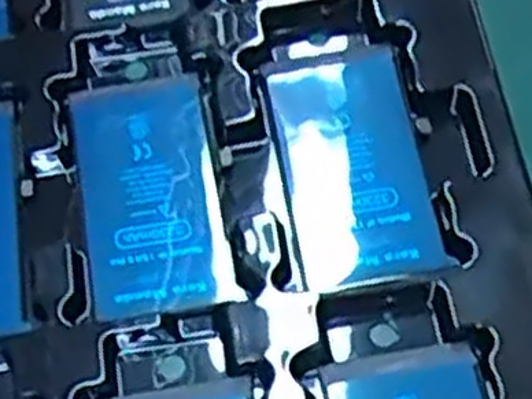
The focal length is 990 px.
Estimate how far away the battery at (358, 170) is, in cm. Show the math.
Edges: (325, 56), (379, 283)
Real span ≈ 7.3 cm
Span in the image = √((379 - 325)² + (283 - 56)²) = 233 px
Depth = focal length · real span / span in the image = 990 · 7.3 / 233 = 31.0 cm
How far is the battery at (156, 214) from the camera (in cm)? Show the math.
Edges: (132, 83), (170, 313)
Real span ≈ 7.3 cm
Span in the image = √((170 - 132)² + (313 - 83)²) = 233 px
Depth = focal length · real span / span in the image = 990 · 7.3 / 233 = 31.0 cm
